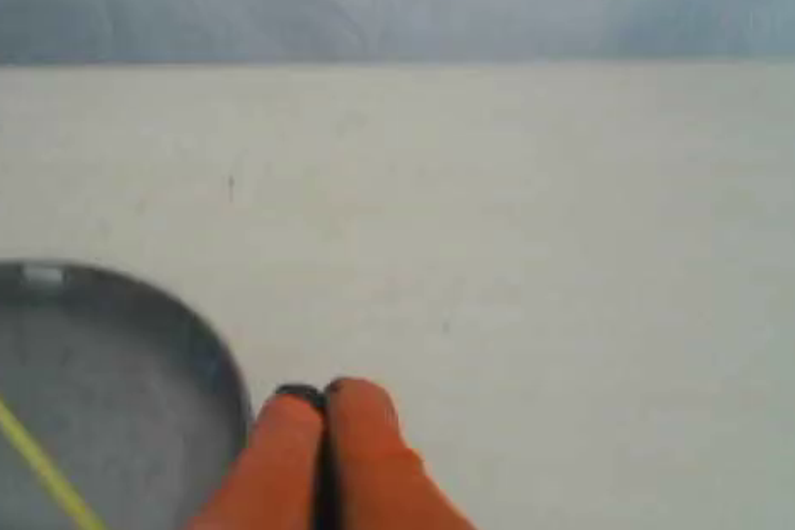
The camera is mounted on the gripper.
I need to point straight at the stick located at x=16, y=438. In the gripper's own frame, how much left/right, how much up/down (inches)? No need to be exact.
left: 5 inches, then down: 5 inches
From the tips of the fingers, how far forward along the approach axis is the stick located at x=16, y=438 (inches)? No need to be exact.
8 inches
